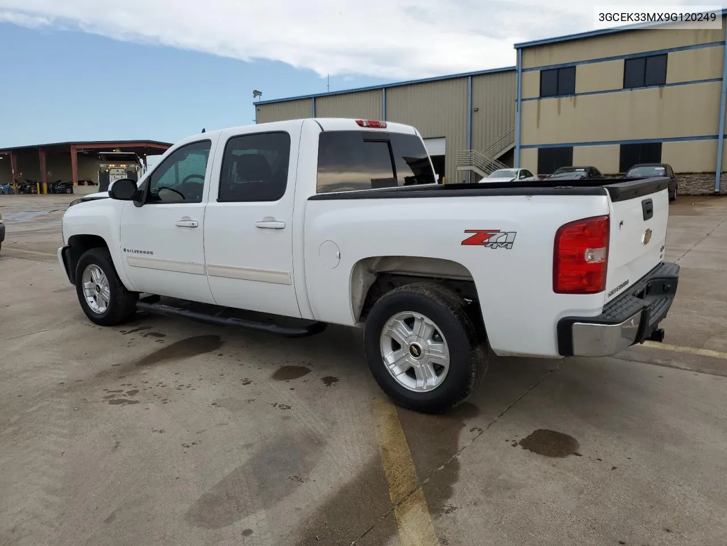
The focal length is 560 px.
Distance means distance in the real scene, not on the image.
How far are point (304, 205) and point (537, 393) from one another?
2.20 meters

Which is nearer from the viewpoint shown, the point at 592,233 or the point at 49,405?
the point at 592,233

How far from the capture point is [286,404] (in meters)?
3.98

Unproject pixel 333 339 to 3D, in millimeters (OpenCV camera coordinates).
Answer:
(-296, 658, 5559)

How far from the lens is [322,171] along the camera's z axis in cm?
423

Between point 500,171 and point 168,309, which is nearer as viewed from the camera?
point 168,309

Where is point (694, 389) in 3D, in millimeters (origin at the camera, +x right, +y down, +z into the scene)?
(2438, 854, 4113)

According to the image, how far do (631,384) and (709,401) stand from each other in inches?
20.4

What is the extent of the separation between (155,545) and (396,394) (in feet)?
5.87

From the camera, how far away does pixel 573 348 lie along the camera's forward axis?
308 centimetres

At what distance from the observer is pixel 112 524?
2656mm

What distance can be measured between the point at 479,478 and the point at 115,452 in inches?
83.6

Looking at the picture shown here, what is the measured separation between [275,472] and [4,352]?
3691 millimetres

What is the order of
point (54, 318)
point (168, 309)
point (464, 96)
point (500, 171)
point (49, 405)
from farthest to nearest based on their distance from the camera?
point (464, 96)
point (500, 171)
point (54, 318)
point (168, 309)
point (49, 405)

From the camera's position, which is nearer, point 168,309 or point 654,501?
point 654,501

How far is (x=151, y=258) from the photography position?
528cm

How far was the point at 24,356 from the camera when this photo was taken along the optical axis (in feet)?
17.0

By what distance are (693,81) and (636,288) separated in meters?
27.7

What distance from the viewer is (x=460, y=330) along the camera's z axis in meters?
3.42

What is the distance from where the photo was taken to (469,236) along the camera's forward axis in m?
3.27

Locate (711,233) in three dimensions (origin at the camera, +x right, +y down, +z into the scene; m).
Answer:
(8.04, -0.91, 12.90)

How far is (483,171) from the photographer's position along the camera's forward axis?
34250 mm

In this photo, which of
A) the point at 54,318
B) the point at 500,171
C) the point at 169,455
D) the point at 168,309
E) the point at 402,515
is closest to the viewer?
the point at 402,515
